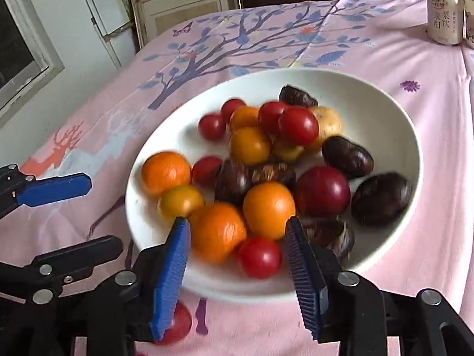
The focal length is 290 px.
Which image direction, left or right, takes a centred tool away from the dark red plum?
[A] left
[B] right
A
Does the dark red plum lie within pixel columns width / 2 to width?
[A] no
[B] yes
B
